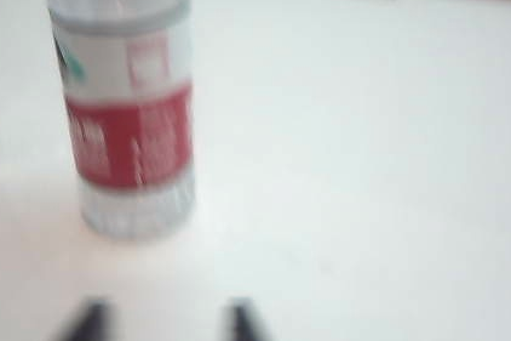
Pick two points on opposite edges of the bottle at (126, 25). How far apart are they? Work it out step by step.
Real span: about 5.9 cm
Edges: (50, 27), (188, 25)
Apparent span = sqrt((188 - 50)^2 + (27 - 25)^2) = 138 px
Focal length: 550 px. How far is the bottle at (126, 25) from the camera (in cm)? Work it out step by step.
Distance = focal length * real span / apparent span = 550 * 5.9 / 138 = 23.5 cm
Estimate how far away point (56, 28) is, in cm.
23.4
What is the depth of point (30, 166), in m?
0.34
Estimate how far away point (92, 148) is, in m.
0.26
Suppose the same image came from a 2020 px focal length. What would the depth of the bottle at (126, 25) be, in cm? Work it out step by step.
Distance = focal length * real span / apparent span = 2020 * 5.9 / 138 = 86.4 cm
